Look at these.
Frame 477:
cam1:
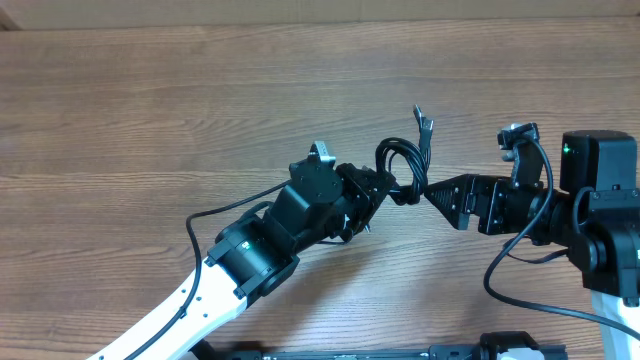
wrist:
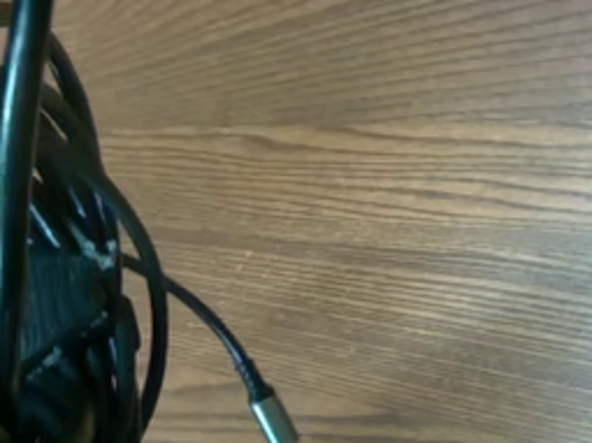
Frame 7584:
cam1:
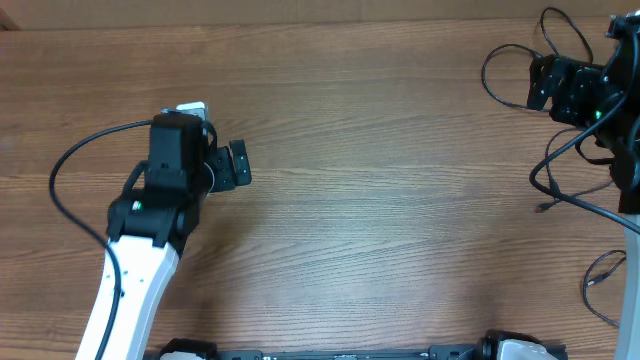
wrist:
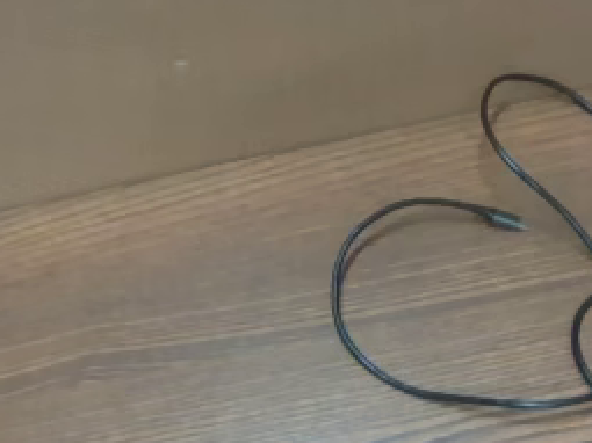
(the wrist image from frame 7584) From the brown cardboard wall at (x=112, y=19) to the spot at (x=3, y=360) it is 25.7 cm.
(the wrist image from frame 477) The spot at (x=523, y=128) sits 40.7 cm from the camera.
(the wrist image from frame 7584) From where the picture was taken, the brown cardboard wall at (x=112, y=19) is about 51.0 cm away.
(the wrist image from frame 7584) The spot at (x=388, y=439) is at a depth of 48.0 cm.
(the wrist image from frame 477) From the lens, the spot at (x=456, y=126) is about 42.8 cm away.
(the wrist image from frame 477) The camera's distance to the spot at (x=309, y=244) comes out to 46.1 cm.
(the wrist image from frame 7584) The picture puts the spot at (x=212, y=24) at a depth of 52.7 cm.
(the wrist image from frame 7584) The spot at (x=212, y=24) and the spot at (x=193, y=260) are 17.4 cm apart.
